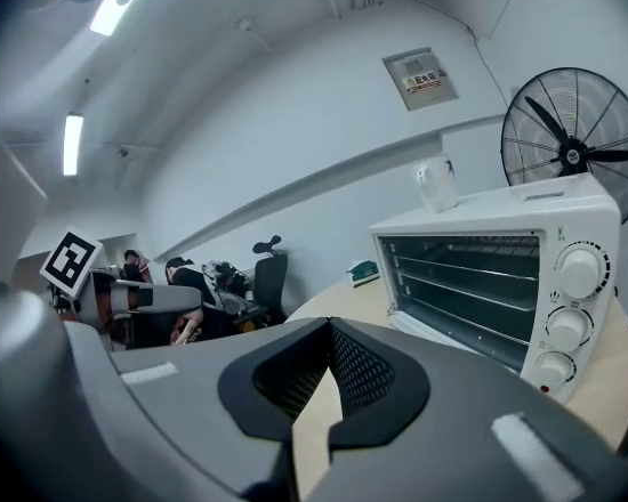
depth at point (265, 145): 4.5 feet
point (433, 351) depth (from camera): 0.2 feet
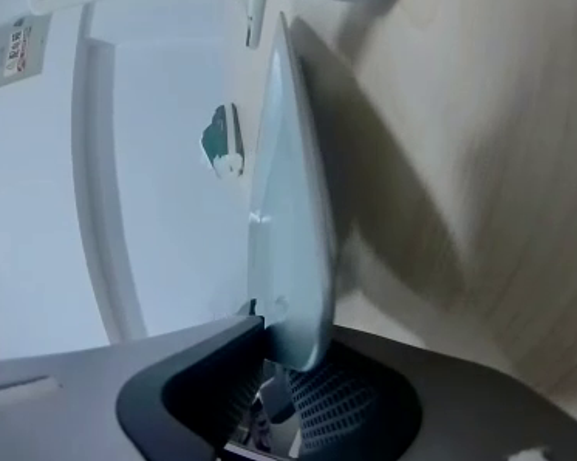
depth at point (194, 191): 3.7 feet
point (101, 297) depth (from camera): 3.2 feet
